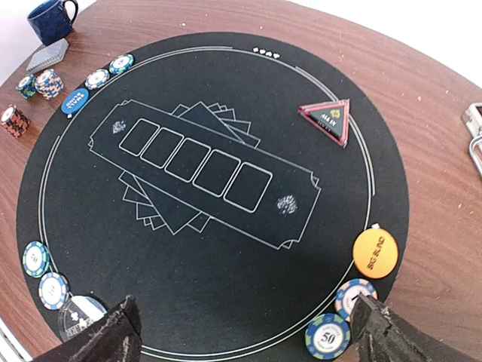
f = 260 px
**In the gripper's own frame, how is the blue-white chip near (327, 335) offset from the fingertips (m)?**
0.069 meters to the right, 0.108 meters down, 0.052 meters forward

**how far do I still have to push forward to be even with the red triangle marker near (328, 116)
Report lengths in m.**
0.224 meters

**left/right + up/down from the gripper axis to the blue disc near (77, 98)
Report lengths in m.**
0.249 meters to the left, 0.072 meters up

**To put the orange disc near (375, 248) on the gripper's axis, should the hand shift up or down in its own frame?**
down

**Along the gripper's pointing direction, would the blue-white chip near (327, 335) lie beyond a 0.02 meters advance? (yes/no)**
yes

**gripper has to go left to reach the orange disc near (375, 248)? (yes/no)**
no

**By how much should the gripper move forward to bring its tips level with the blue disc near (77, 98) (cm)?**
26.8 centimeters

